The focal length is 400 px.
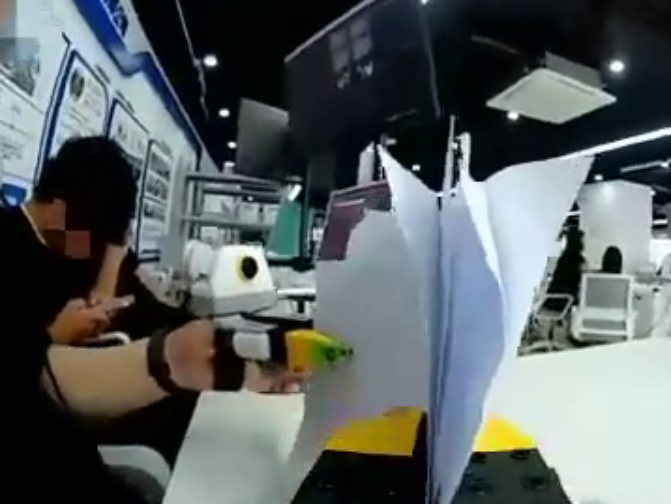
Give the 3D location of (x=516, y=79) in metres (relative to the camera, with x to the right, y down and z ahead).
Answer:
(1.495, -1.497, 2.890)

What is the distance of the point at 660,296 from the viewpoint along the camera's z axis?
2.60 meters

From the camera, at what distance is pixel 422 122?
79.6cm

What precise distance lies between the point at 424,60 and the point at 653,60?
3232 millimetres

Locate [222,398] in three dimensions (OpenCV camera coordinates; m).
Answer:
(-0.168, 0.204, 0.518)

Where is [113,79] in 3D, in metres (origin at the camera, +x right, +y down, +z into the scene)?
(-1.665, -1.155, 2.307)

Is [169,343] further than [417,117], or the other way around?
[417,117]

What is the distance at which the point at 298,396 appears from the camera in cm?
55.6

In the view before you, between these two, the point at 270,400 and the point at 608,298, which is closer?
the point at 270,400

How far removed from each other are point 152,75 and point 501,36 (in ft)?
10.13

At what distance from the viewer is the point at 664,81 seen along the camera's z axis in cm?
251.5

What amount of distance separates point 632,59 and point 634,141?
1658 millimetres

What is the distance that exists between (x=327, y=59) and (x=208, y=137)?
5.17 m

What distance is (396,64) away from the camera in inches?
31.49

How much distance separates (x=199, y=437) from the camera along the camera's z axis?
0.39 meters

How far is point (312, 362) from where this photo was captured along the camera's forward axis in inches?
11.58

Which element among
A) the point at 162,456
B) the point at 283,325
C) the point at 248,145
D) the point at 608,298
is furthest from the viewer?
the point at 608,298

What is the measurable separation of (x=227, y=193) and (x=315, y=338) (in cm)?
569.9

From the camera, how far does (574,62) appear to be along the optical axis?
105.52 inches

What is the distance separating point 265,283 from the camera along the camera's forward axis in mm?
381

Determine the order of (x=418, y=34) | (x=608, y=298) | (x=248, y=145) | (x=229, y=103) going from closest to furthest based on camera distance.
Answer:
(x=418, y=34) < (x=248, y=145) < (x=608, y=298) < (x=229, y=103)

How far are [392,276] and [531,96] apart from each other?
3.54 meters

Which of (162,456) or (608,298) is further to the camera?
(608,298)
